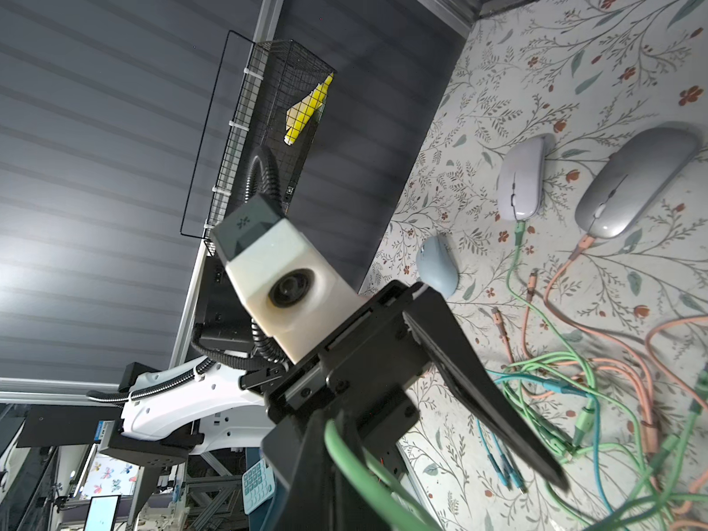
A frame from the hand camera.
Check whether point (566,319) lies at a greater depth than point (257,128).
no

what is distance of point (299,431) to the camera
roughly 6.0 inches

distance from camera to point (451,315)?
roughly 6.0 inches

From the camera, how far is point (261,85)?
roughly 21.3 inches

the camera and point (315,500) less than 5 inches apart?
yes

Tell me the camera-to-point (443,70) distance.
roughly 26.4 inches

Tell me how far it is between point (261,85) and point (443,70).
roughly 15.9 inches

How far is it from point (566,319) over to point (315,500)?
roughly 15.4 inches

